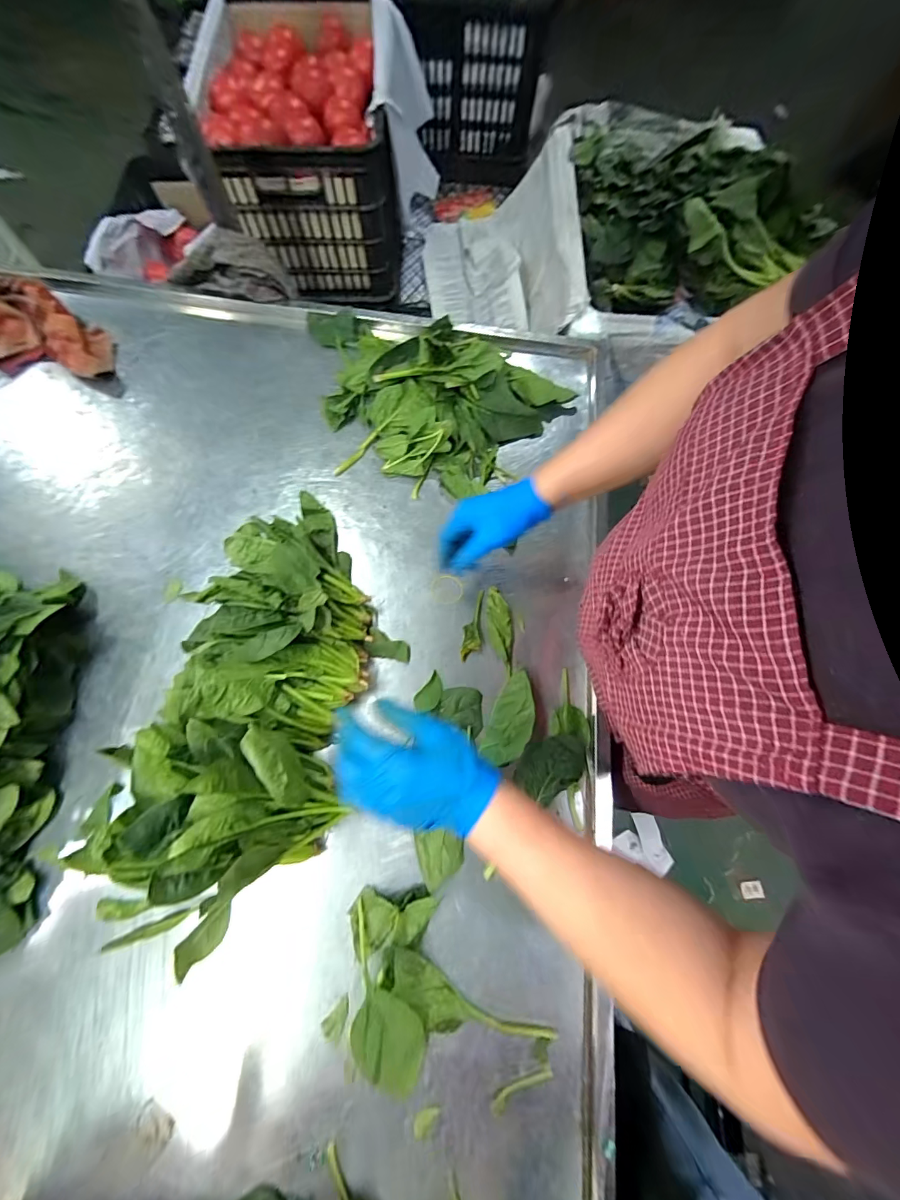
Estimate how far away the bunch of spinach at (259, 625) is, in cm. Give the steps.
Opposite edges: (311, 497), (311, 753)
Actual size ≈ 31.5 cm
Size in the image = 753 - 497 = 256 px
Focal length ≈ 420 px
Distance = focal length * actual size / size in the image = 420 * 31.5 / 256 = 51.7 cm
